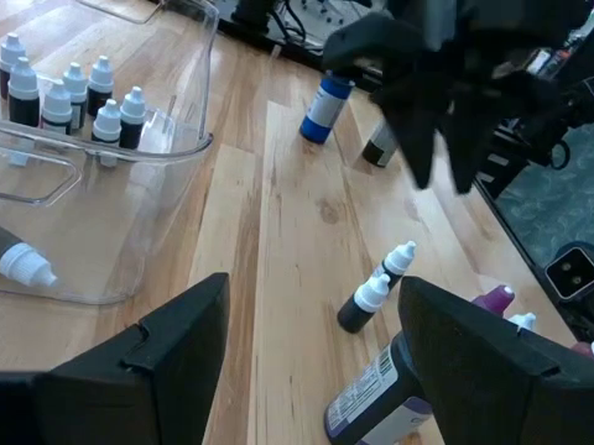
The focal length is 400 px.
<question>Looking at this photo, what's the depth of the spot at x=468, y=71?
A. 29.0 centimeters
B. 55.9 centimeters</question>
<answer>A. 29.0 centimeters</answer>
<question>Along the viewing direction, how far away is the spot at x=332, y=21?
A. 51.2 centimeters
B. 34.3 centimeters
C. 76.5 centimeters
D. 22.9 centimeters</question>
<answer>C. 76.5 centimeters</answer>
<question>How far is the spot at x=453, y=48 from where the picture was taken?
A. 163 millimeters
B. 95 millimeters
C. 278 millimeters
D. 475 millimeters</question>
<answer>C. 278 millimeters</answer>
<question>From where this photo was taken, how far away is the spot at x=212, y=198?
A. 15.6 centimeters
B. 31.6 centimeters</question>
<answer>B. 31.6 centimeters</answer>
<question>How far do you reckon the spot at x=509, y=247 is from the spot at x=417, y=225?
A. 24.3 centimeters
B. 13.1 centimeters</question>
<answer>B. 13.1 centimeters</answer>
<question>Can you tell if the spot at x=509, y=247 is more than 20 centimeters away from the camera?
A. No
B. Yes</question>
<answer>B. Yes</answer>
